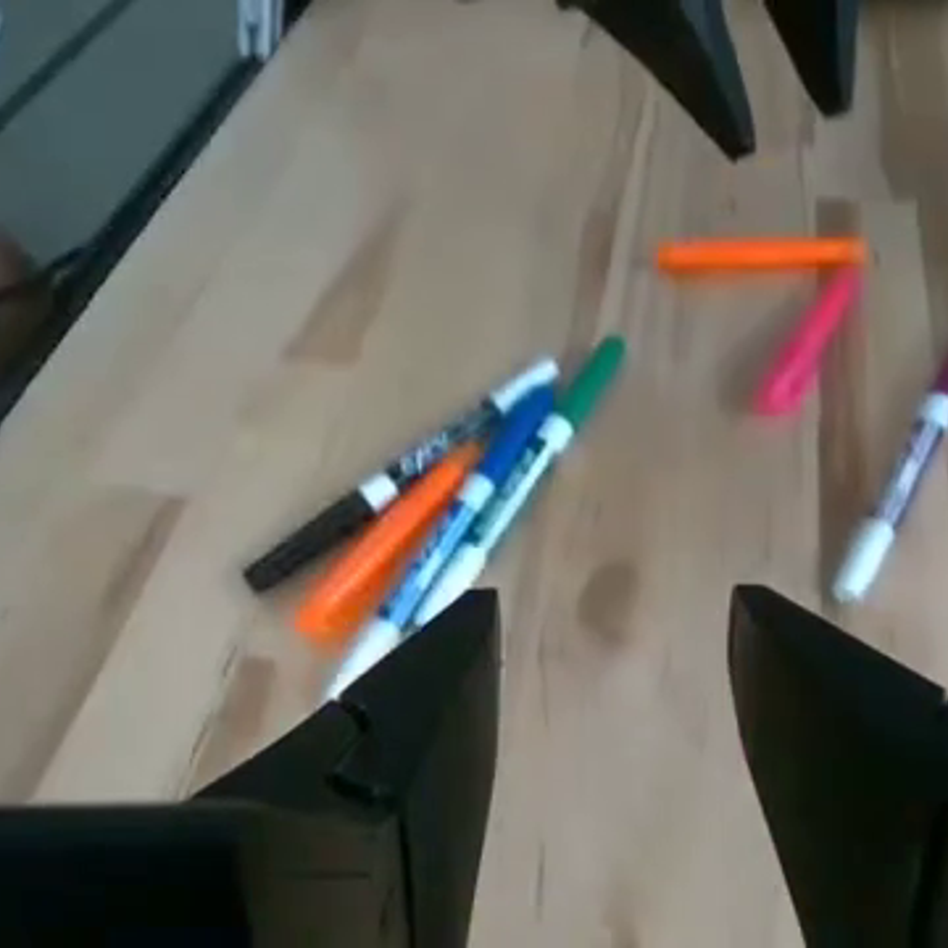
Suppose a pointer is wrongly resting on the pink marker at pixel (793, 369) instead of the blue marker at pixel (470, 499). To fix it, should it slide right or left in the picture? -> Left.
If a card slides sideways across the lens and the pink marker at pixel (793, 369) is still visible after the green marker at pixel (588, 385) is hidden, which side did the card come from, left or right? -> Left.
